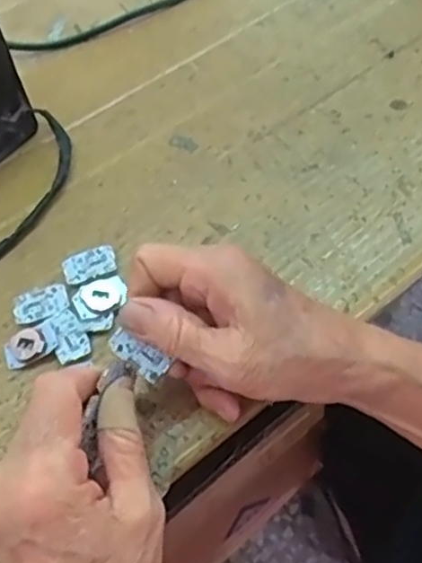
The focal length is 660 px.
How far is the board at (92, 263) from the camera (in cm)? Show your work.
Endpoints: (63, 274), (116, 257)
Actual span ≈ 3.2 cm
Span in pixels = √((116 − 63)² + (274 − 257)²) = 56 px
Distance = focal length × actual span ÷ span in pixels = 660 × 3.2 ÷ 56 = 37.7 cm
